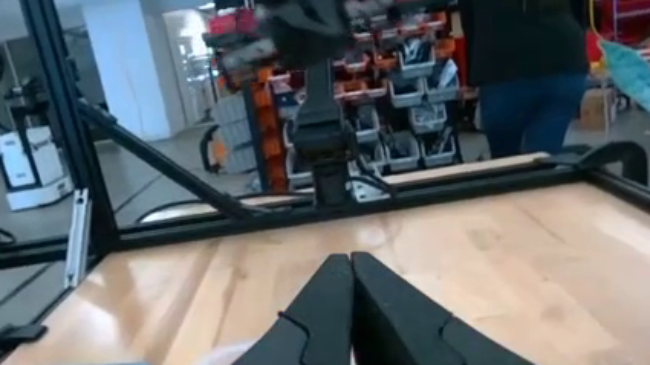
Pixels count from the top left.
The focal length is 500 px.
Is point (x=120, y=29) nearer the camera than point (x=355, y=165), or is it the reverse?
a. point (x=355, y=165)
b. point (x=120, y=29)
a
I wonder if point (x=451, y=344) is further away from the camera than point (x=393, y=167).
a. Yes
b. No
b
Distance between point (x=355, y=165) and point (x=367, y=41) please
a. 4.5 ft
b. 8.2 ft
a
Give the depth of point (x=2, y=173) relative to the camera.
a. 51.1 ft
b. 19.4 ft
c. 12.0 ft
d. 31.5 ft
c
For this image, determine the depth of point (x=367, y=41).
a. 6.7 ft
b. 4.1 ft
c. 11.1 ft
a
